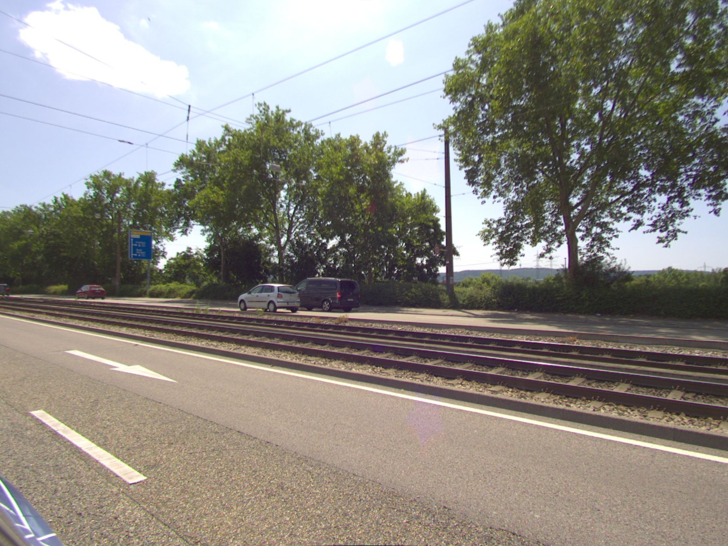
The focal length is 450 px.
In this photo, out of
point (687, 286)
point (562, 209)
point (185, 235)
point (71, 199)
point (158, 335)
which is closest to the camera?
point (158, 335)

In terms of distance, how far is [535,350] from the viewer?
10.9m

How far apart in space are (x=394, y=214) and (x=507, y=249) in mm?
10357

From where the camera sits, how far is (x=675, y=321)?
19195 mm

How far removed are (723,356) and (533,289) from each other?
1591 centimetres

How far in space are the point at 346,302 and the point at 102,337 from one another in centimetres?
1311

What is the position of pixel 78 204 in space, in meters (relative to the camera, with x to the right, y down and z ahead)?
(-38.13, -8.91, 61.24)

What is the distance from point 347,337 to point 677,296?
17.1 metres

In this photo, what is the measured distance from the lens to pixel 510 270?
90.1ft

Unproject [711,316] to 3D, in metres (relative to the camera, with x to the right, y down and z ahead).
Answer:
(15.26, 1.88, 19.76)

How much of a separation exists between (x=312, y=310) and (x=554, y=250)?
15798 millimetres

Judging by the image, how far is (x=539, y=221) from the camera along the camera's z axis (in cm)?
2535

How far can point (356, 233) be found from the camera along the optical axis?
33773 millimetres

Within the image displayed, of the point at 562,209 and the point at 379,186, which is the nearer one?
the point at 562,209

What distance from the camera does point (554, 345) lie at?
10.7m

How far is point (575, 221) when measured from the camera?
24.7 meters

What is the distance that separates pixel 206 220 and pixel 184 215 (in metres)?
4.09

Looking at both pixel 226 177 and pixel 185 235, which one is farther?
pixel 185 235

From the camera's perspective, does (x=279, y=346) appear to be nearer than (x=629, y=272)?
Yes

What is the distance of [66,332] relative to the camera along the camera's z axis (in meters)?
15.3

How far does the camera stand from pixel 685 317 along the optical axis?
20269mm

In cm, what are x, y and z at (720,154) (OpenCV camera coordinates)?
(1575, -507, 1987)

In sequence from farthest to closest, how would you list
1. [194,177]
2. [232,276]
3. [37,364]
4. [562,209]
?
[232,276] → [194,177] → [562,209] → [37,364]
